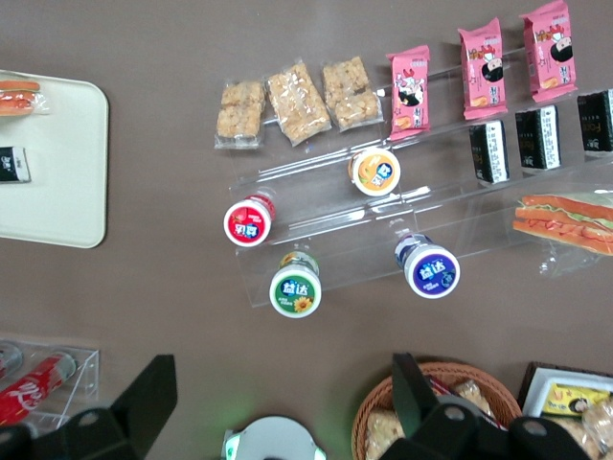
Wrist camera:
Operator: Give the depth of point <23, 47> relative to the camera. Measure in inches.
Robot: About 22.1 inches from the camera.
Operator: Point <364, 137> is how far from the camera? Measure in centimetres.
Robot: It's roughly 57.4 centimetres from the lens.
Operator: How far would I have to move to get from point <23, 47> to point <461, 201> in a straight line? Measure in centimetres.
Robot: My estimate is 72.3 centimetres.
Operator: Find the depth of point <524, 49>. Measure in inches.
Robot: About 21.1 inches from the camera.
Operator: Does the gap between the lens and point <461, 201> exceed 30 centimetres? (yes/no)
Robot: yes
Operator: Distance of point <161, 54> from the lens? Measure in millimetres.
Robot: 561 millimetres.
